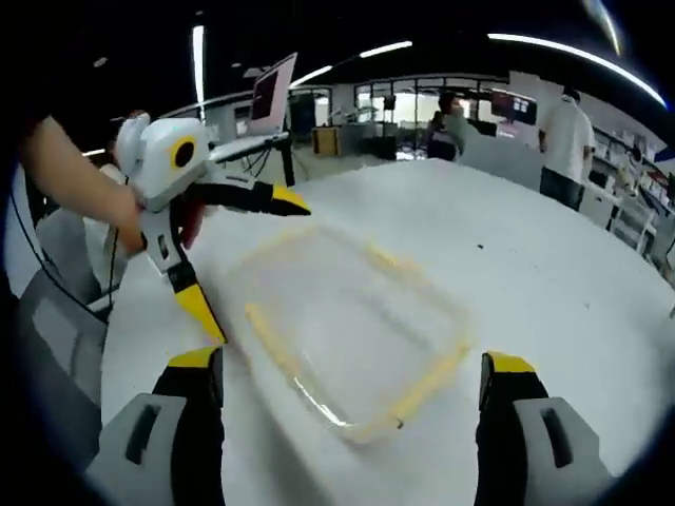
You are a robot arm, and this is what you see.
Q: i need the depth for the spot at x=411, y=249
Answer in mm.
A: 313 mm
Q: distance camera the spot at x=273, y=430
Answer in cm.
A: 12.6 cm
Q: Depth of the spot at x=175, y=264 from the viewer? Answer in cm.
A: 14.0 cm
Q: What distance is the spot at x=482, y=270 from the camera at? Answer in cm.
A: 26.4 cm
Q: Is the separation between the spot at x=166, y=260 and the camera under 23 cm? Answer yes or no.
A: Yes
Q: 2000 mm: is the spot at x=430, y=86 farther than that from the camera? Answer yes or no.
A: Yes
